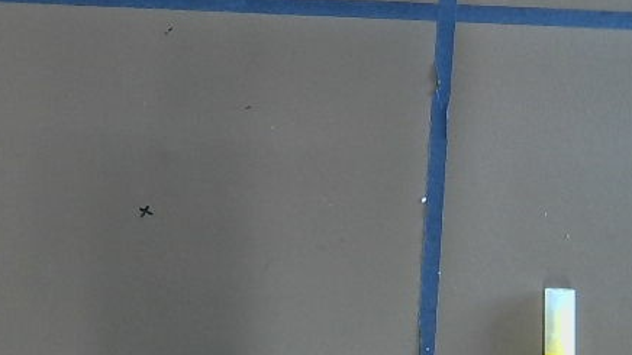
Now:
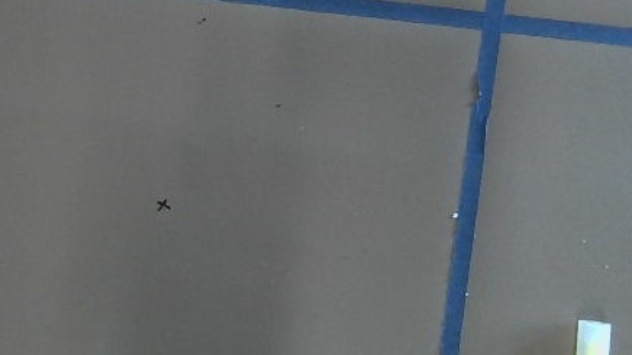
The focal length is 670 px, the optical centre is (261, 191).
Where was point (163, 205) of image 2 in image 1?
[145, 211]
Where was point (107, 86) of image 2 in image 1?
[82, 100]
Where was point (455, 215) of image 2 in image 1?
[424, 199]
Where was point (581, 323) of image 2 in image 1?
[548, 291]
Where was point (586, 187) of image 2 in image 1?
[544, 164]
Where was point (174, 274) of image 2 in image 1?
[162, 276]
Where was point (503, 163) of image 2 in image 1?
[465, 146]
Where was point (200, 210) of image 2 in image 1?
[182, 214]
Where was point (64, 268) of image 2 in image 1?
[56, 279]
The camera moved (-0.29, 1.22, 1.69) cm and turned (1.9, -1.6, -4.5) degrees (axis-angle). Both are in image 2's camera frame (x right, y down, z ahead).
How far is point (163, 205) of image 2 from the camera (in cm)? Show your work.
Same point in image 1: (145, 211)
Lens distortion: small
Without the rotation = (145, 211) rotated by (-1.9, 1.6, 4.5) degrees = (162, 225)
Disparity in y = 225 - 205 = 20 px
Pixels from centre = 225 - 191 = 34 px
Depth = (focal length * move down - pixels from centre * move ahead) / disparity = (670 * 1.22 - 34 * 1.69) / 20 = (817.4 - 57.46) / 20 = 759.94 / 20 = 38.0 cm
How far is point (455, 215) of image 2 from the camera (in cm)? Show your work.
Same point in image 1: (424, 199)
Lens distortion: small
Without the rotation = (424, 199) rotated by (-1.9, 1.6, 4.5) degrees = (442, 235)
Disparity in y = 235 - 215 = 20 px
Pixels from centre = 235 - 191 = 44 px
Depth = (focal length * move down - pixels from centre * move ahead) / disparity = (670 * 1.22 - 44 * 1.69) / 20 = (817.4 - 74.36) / 20 = 743.04 / 20 = 37.2 cm
